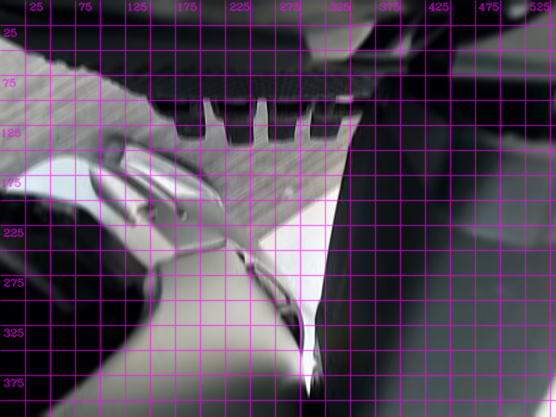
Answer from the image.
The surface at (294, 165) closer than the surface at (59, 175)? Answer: No.
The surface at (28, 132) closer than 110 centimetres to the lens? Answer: Yes.
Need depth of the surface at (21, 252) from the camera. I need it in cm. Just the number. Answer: 8.6
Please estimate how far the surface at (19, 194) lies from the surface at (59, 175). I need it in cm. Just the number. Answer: 6.6
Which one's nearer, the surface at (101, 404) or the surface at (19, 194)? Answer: surface at (101, 404)
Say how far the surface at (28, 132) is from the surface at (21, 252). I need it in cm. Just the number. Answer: 55.4
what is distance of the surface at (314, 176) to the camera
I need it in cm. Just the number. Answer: 69.9
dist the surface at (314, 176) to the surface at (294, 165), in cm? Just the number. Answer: 4.6
